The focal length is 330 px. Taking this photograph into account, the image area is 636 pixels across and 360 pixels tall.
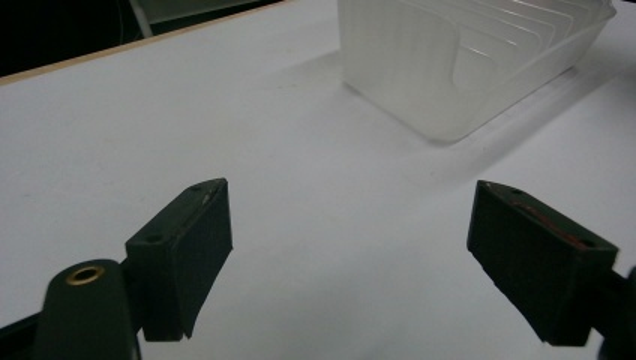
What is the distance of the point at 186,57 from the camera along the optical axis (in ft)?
1.156

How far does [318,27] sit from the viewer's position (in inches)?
15.66

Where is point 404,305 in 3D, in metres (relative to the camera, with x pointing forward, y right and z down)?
(0.168, 0.045, 0.065)

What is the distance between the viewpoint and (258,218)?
0.679ft

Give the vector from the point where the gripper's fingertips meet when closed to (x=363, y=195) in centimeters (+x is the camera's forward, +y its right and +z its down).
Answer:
(10.4, 2.1, 0.3)

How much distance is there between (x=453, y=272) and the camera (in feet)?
0.590

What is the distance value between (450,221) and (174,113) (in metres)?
0.240

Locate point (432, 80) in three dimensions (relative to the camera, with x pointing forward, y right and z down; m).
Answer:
(0.214, 0.075, -0.066)

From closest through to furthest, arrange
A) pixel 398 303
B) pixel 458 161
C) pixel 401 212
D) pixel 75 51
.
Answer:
pixel 398 303
pixel 401 212
pixel 458 161
pixel 75 51

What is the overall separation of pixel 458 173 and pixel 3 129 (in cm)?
37.0

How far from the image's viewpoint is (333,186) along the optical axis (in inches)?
8.79

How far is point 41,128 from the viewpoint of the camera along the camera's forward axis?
10.85 inches

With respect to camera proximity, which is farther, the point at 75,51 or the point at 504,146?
the point at 75,51

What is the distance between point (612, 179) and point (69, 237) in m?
0.360

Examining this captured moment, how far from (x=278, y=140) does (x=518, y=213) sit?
7.87 inches

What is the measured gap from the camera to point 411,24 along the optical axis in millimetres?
206

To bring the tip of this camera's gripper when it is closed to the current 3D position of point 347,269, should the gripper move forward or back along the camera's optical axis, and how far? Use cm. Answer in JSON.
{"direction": "forward", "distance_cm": 6.9}

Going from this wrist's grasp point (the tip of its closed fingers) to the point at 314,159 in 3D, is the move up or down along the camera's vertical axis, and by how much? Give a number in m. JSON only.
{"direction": "up", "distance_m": 0.023}

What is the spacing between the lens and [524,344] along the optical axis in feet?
0.508

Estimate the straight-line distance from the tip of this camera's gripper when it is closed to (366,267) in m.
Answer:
0.083

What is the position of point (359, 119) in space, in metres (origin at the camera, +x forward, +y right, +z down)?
(0.273, 0.034, -0.051)

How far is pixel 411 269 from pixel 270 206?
9.5cm

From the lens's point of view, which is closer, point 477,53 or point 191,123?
point 477,53

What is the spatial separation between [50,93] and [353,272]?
33.5 cm

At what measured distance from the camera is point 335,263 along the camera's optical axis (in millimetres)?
185

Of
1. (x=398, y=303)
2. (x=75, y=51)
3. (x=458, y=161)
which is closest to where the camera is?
(x=398, y=303)
